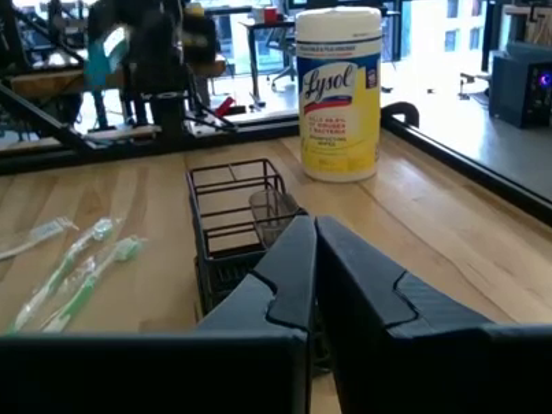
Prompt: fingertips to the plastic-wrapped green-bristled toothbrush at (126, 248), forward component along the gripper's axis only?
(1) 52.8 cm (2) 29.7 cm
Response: 2

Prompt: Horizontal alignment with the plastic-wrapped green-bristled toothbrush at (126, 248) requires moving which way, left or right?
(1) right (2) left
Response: 2

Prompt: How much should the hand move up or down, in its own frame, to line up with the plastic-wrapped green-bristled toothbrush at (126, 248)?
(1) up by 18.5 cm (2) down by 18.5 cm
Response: 2

